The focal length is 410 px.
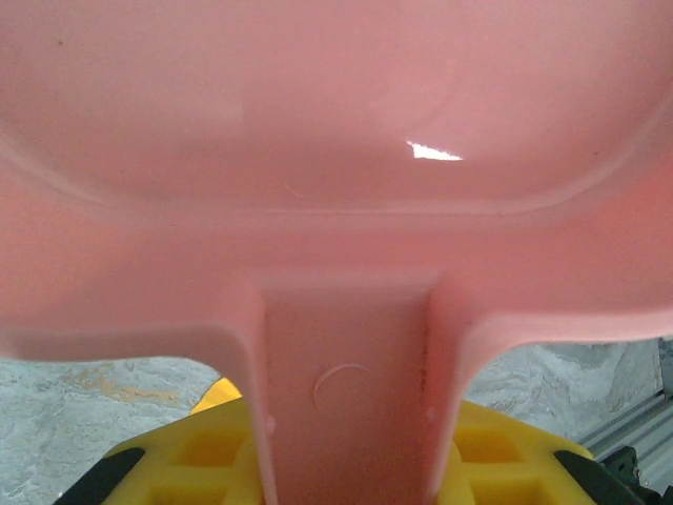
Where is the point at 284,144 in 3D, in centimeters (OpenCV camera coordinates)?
(-1.0, -1.9, 7.3)

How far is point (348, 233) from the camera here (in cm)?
6.4

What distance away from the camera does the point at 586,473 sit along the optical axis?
57 millimetres

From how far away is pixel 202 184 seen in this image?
2.90 inches

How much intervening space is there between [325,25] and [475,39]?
0.083 ft

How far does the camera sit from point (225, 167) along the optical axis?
0.074 m

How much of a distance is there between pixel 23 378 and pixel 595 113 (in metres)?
0.308

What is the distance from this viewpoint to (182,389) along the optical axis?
29.0cm

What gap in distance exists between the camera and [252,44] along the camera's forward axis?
6.7cm

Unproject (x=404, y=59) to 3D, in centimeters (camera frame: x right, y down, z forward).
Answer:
(1.1, -3.3, 6.9)

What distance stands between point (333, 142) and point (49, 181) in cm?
4.9

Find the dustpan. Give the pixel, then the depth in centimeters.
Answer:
[337,158], 7.4 centimeters

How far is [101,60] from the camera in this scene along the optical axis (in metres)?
0.067

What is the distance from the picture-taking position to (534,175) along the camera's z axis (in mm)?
74
